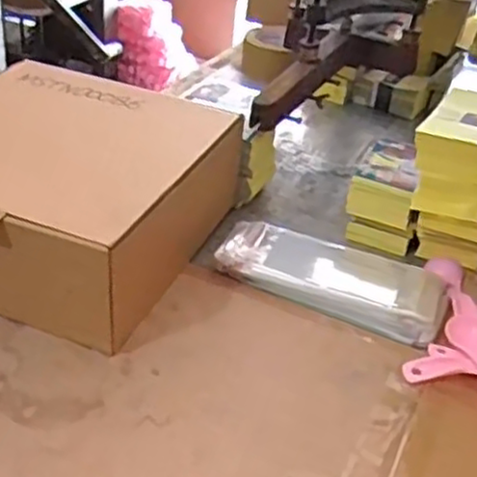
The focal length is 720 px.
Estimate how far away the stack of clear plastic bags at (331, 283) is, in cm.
63.8
